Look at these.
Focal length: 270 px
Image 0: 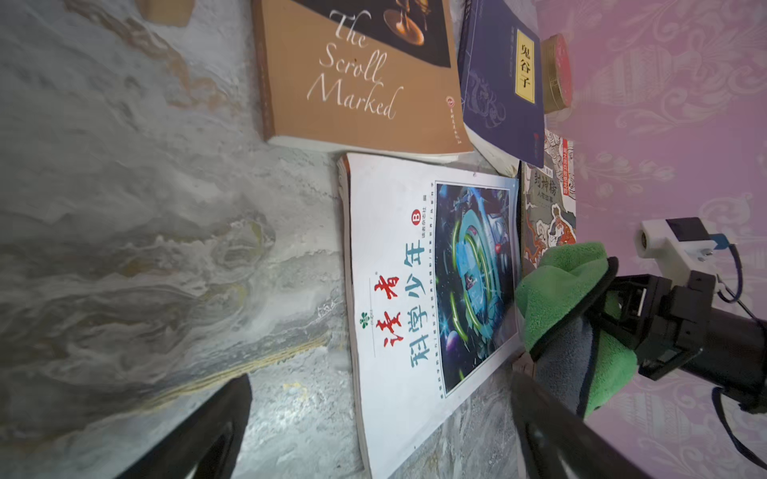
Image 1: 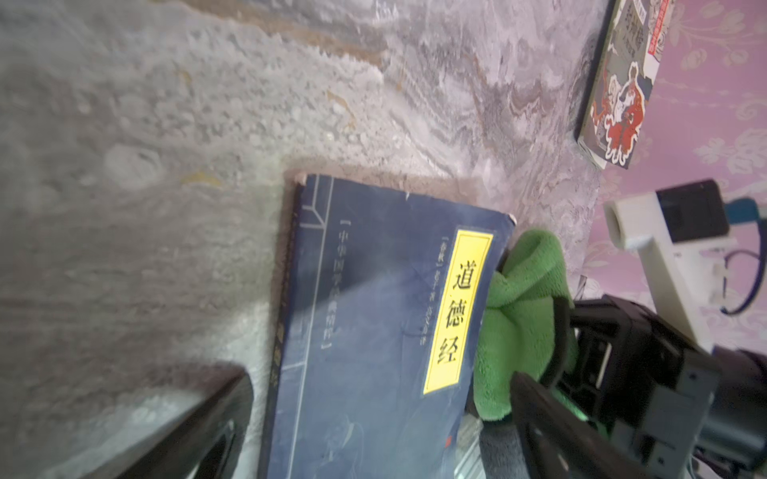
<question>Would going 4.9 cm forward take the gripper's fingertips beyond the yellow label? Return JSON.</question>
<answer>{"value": false}</answer>
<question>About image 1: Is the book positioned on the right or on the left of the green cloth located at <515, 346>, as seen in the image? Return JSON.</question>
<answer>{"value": "left"}</answer>
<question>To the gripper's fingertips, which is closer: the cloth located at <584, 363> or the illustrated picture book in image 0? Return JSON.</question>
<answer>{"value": "cloth"}</answer>
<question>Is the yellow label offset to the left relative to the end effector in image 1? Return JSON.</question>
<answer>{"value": false}</answer>
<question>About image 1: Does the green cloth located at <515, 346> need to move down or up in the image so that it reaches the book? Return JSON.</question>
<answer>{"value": "up"}</answer>
